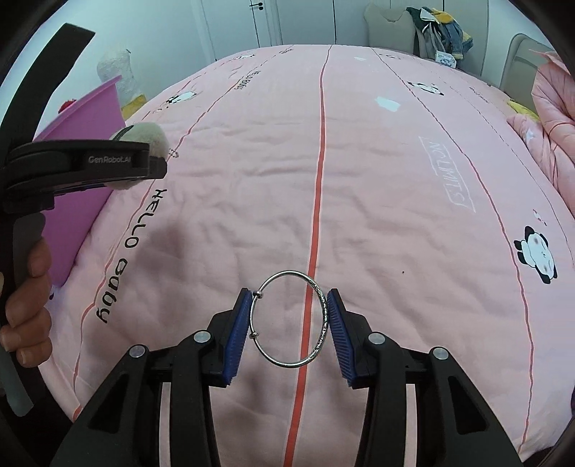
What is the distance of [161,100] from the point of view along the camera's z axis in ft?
1.748

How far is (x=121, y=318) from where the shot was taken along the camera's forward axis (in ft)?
0.554

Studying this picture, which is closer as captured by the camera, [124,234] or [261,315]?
[261,315]

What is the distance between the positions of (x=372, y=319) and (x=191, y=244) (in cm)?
18.3

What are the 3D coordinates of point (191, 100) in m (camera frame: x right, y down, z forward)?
(-0.270, -0.401, 0.470)

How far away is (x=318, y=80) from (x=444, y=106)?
34.5 cm

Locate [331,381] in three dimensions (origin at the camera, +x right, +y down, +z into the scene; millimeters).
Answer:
(31, 97, 134)

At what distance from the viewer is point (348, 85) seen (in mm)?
434

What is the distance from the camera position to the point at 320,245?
0.198 meters

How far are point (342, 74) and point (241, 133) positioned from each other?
434mm

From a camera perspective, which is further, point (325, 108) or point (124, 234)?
point (325, 108)

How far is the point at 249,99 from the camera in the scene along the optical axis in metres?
0.412

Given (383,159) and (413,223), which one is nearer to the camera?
(413,223)

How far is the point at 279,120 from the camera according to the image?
0.334 m

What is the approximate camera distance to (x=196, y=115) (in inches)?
15.55

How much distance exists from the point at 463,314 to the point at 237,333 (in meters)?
0.186

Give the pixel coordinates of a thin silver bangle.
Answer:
(289, 320)

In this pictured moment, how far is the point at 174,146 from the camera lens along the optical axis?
32.9cm
